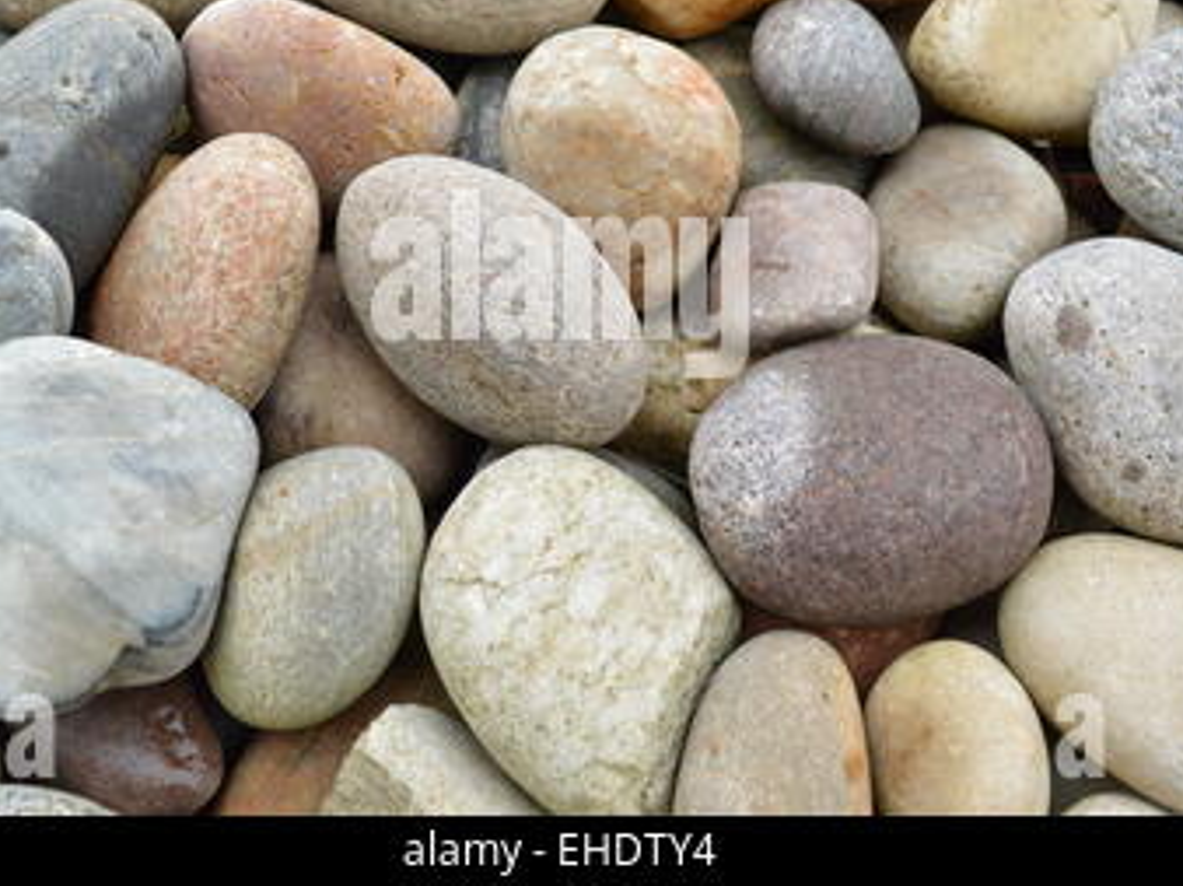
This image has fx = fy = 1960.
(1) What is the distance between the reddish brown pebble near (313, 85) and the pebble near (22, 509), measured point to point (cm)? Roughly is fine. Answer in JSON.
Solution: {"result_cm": 10}
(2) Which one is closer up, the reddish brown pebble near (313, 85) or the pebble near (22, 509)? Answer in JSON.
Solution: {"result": "pebble"}
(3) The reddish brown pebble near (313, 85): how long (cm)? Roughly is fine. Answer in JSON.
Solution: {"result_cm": 5}
